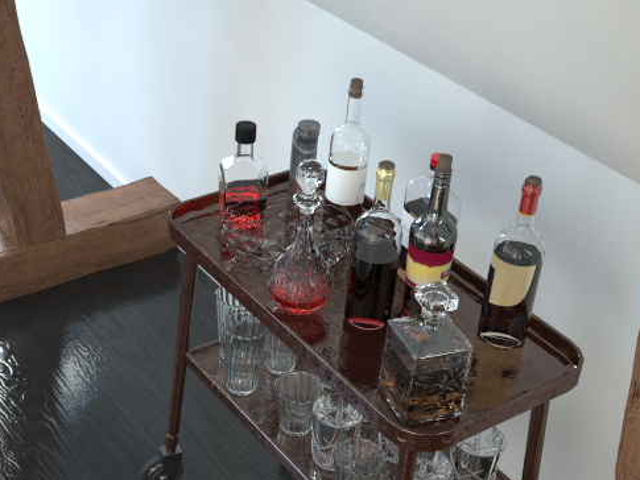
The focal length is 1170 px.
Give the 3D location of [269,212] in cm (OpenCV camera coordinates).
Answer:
(-9, -5, 220)

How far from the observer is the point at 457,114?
233cm

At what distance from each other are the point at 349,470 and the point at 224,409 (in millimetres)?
808

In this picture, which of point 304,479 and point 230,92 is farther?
point 230,92

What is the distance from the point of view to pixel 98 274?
130 inches

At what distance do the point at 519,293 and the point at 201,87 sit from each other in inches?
55.6

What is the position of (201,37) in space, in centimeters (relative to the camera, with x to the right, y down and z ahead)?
(-31, -53, 303)

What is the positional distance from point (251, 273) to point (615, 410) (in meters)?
0.71

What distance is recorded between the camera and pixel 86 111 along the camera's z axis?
375cm

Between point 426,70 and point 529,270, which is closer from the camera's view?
point 529,270

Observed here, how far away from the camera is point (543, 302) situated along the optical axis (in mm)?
2287

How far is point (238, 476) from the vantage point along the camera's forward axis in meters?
2.68

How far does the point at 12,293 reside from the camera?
3.16 metres

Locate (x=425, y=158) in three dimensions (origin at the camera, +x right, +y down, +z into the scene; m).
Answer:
(0.21, -0.17, 2.45)

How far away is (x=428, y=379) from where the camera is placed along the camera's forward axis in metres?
1.78

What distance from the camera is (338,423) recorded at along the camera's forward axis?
7.19 feet

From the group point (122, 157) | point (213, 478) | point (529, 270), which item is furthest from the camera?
point (122, 157)

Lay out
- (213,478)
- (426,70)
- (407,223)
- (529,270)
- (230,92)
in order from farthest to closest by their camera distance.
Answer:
1. (230,92)
2. (213,478)
3. (426,70)
4. (407,223)
5. (529,270)

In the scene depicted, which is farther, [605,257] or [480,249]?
[480,249]

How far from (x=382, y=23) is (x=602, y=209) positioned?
22.4 inches

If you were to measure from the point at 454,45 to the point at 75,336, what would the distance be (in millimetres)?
1430

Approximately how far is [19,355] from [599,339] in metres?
1.50

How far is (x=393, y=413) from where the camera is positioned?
184 centimetres
